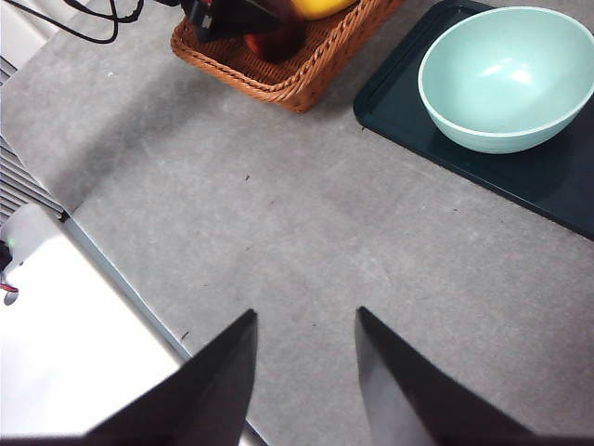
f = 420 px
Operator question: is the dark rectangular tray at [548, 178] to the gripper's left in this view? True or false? false
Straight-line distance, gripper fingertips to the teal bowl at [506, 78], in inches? 12.7 in
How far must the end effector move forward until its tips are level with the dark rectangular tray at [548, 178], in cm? 20.1 cm
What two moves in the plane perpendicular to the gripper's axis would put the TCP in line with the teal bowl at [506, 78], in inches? 6.7 in to the right / 2.2 in up
